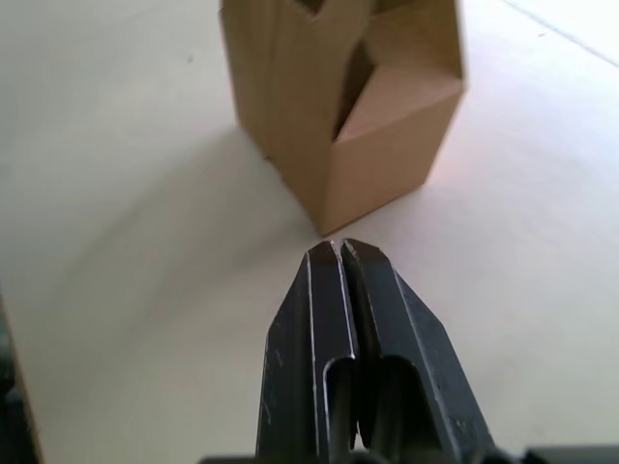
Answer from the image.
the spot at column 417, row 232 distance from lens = 19 cm.
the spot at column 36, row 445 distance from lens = 15 cm.
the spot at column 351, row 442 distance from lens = 6 cm.
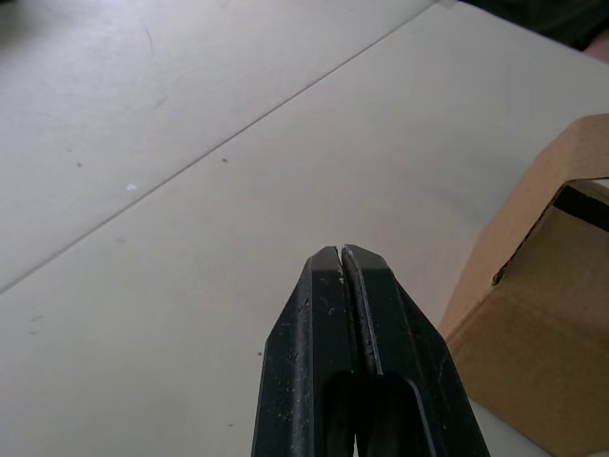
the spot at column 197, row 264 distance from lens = 19 cm.
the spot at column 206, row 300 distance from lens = 17 cm.
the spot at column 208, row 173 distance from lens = 23 cm.
